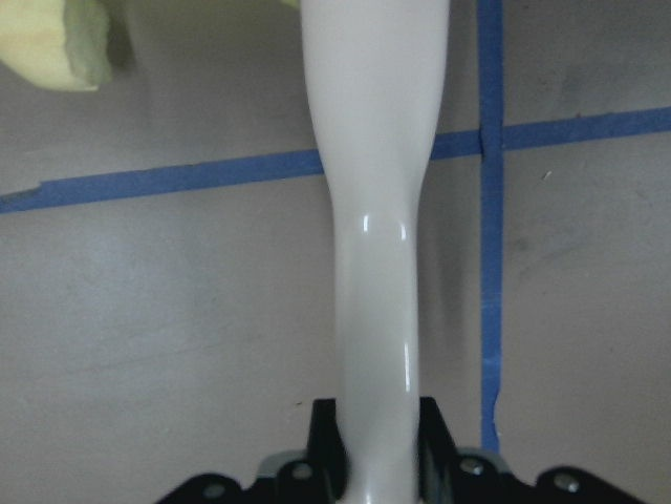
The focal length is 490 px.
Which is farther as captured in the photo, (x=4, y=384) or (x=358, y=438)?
(x=4, y=384)

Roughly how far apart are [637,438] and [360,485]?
0.673 feet

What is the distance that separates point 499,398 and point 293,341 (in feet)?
0.350

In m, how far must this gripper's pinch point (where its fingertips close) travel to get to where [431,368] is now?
0.074

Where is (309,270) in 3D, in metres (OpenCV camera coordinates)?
(-0.011, 0.007, 0.203)

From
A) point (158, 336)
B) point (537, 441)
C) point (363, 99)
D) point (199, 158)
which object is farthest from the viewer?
point (537, 441)

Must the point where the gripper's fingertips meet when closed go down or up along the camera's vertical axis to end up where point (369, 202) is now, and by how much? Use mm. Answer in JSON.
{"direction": "up", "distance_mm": 71}

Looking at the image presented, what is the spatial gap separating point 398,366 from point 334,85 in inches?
2.98

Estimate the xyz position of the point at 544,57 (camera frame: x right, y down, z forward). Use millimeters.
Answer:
(80, -76, 187)

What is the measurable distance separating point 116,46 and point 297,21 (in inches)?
2.47

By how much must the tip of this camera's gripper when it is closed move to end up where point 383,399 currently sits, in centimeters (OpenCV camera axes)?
(0.0, -1.9, -3.1)

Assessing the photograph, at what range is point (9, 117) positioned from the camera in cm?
17.0

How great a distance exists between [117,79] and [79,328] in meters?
0.100

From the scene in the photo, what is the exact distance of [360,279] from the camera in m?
0.130

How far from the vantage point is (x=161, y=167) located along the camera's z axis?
0.182 meters

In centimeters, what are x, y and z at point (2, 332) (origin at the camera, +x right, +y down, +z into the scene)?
(-13.5, 3.2, 19.5)

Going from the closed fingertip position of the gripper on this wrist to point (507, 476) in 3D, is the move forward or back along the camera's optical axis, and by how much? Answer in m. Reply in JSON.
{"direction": "back", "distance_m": 0.047}

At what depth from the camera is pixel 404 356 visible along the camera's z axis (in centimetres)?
13.0

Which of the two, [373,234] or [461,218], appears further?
[461,218]

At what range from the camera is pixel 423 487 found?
0.142 meters

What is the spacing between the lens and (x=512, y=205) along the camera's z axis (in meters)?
0.206

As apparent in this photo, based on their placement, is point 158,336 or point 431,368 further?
point 431,368

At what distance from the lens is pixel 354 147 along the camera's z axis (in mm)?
127

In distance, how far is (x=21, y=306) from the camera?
0.631 ft

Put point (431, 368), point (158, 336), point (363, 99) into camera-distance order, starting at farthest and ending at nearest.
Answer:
point (431, 368)
point (158, 336)
point (363, 99)

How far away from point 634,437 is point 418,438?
0.187 metres

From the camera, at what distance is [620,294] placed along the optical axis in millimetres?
227
